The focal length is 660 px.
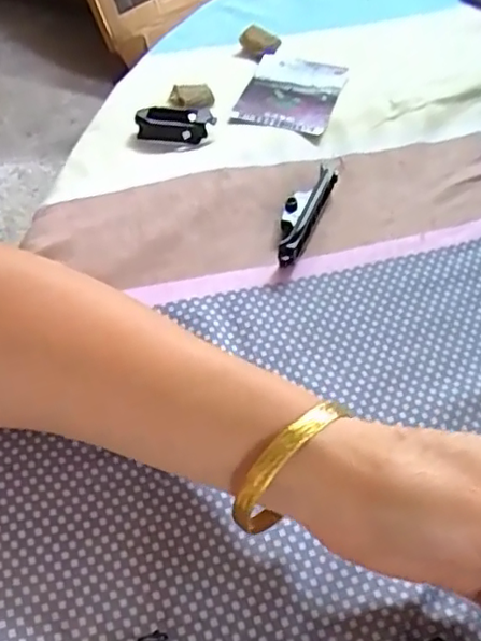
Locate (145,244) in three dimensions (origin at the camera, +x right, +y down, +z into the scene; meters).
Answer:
(-0.053, -0.040, 0.362)

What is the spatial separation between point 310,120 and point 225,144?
6.2cm

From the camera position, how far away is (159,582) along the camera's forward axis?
10.11 inches

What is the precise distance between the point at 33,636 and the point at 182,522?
7.5 cm

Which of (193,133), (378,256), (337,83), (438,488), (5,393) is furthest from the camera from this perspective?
(337,83)

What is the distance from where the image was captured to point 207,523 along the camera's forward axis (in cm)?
27.6

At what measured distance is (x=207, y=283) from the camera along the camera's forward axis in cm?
35.9

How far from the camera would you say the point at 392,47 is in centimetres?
51.8

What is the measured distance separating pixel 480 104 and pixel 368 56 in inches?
3.34

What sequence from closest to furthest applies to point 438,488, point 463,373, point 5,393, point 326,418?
point 438,488, point 326,418, point 5,393, point 463,373

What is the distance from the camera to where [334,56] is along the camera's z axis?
0.505 meters

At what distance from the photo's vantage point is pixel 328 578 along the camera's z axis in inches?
10.49

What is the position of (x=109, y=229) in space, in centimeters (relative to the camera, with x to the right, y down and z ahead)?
(-7.3, -4.9, 36.5)

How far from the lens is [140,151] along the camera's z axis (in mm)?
426

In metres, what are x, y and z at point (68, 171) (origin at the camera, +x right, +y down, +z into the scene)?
(-0.106, -0.089, 0.406)

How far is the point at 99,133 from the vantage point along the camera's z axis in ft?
1.431

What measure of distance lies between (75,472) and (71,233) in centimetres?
14.2

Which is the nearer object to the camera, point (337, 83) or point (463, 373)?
point (463, 373)

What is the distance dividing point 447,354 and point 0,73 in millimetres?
1910

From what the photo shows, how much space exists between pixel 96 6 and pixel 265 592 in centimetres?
213.7

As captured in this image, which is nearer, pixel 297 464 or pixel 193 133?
pixel 297 464

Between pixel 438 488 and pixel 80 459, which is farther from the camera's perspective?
pixel 80 459

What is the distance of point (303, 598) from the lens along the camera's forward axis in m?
0.260
